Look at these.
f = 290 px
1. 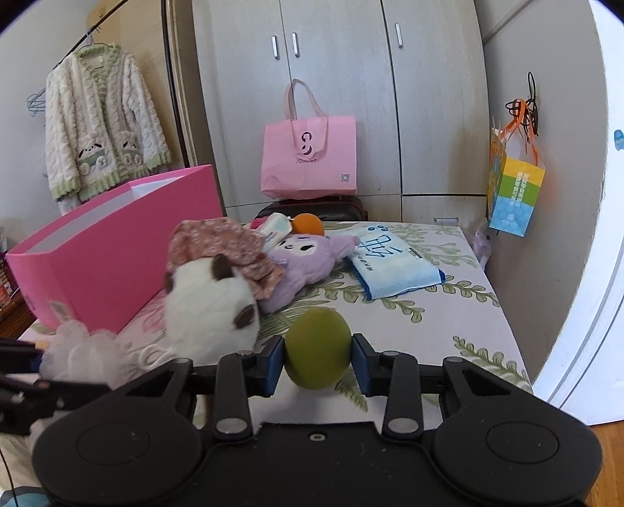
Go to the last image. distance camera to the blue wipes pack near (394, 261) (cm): 27.5
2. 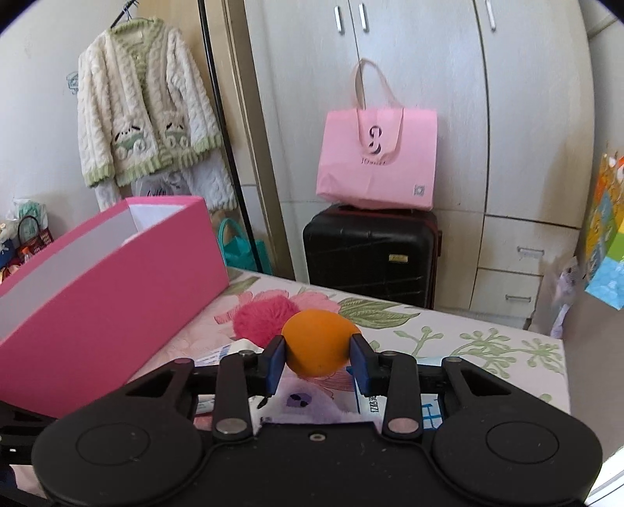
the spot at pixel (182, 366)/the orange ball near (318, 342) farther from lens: orange ball near (318, 342)
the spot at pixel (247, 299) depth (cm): 30.2
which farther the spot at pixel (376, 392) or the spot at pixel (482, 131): spot at pixel (482, 131)
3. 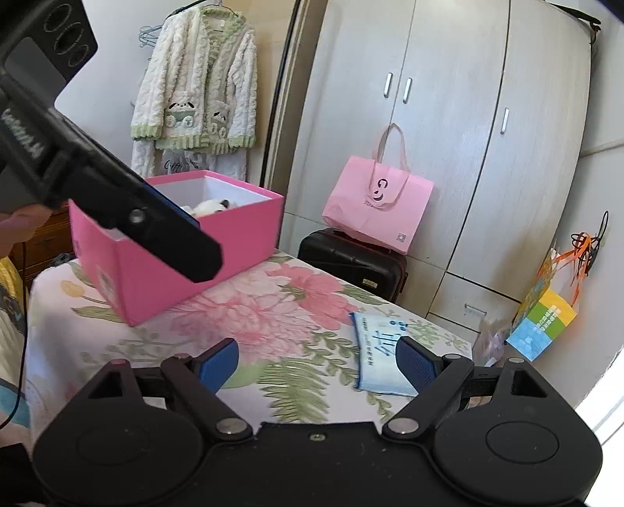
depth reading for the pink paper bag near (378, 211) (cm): 90.3
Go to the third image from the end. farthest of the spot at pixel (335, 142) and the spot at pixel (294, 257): spot at pixel (335, 142)
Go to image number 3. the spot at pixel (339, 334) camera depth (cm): 35.9
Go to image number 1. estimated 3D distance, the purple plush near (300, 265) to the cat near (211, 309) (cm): 10.4
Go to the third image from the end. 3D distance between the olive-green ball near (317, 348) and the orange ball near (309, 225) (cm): 21.5
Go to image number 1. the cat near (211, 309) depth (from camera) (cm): 17.5
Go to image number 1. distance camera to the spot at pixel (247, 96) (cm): 88.3
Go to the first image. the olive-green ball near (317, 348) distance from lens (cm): 12.5
